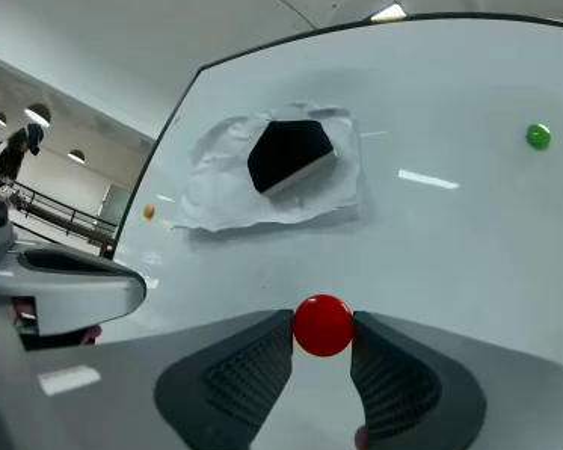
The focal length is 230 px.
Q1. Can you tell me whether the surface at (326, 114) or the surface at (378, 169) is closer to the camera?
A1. The surface at (378, 169).

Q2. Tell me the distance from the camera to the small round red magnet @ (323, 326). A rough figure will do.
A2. 4 inches.

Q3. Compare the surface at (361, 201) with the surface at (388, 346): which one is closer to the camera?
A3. The surface at (388, 346).

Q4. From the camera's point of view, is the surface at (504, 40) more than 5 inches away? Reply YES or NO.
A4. YES.

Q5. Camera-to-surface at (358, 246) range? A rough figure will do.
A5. 9 inches.

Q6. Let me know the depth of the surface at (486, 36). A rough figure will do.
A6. 8 inches.

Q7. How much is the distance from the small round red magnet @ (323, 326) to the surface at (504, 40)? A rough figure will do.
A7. 19 inches.

